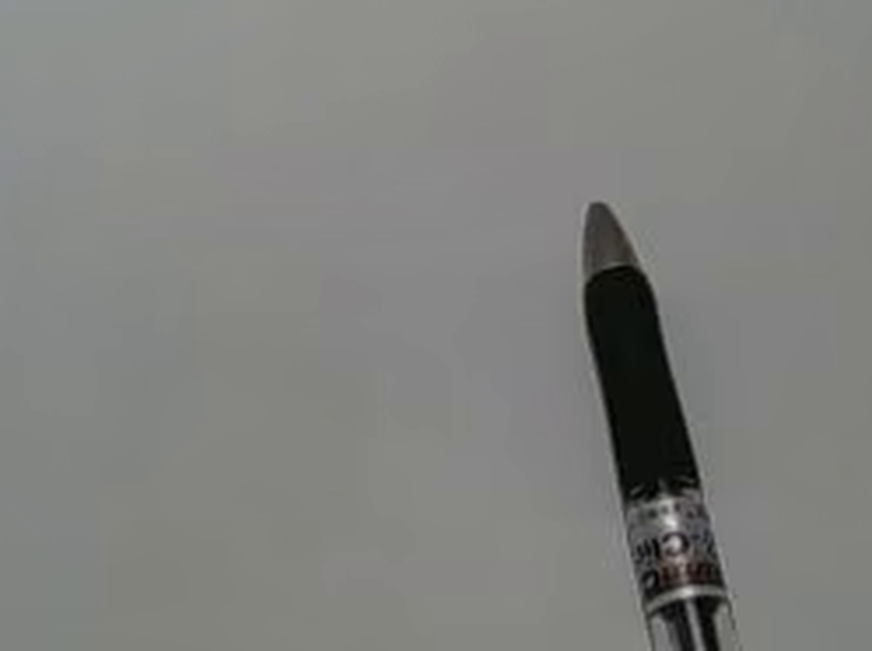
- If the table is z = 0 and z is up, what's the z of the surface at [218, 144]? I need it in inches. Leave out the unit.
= 0.0
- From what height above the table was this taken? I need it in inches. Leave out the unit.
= 7.3
